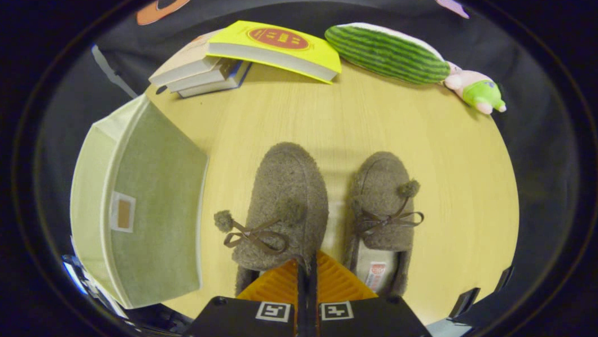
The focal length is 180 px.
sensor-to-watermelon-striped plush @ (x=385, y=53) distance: 27.7 cm.
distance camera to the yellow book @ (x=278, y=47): 26.8 cm.
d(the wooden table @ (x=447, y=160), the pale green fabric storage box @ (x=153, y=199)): 46.7 cm.
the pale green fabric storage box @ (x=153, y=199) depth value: 15.1 cm.
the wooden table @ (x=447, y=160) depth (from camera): 26.4 cm.
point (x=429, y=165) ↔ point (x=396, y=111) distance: 14.3 cm.
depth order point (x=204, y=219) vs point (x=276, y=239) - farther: Point (x=204, y=219).
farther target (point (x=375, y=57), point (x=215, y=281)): Point (x=375, y=57).
